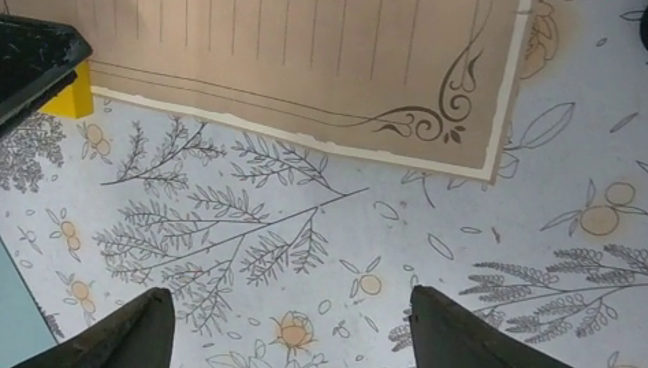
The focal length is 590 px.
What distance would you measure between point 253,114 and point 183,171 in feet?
0.16

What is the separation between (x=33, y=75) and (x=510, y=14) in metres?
0.16

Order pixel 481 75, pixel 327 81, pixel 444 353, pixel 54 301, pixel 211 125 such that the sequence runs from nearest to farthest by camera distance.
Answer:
pixel 444 353 < pixel 481 75 < pixel 327 81 < pixel 211 125 < pixel 54 301

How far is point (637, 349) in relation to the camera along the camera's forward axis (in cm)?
20.9

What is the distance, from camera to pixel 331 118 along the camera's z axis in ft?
0.75

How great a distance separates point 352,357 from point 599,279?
4.21 inches

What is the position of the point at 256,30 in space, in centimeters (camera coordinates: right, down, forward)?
(-2.6, -5.8, 23.1)

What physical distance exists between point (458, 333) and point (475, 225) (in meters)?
0.12

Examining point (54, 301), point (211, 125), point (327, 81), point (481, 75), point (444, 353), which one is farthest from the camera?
point (54, 301)

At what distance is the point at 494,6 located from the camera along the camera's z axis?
0.647ft

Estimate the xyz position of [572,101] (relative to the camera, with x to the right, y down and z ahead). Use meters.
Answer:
(0.079, -0.026, 0.196)

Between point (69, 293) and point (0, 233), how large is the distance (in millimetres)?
56

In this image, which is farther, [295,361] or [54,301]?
[54,301]

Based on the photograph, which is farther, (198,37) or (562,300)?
(198,37)

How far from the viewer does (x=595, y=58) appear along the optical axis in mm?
190

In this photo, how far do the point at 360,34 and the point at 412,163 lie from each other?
0.05 metres

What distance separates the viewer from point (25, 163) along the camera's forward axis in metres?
0.31

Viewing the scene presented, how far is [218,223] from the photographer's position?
267 millimetres

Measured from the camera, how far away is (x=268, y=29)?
9.00 inches

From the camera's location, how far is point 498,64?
20.2 cm

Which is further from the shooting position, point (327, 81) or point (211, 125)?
point (211, 125)

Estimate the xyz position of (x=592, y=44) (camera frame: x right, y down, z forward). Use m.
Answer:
(0.083, -0.043, 0.190)

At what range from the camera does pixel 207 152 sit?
10.18 inches
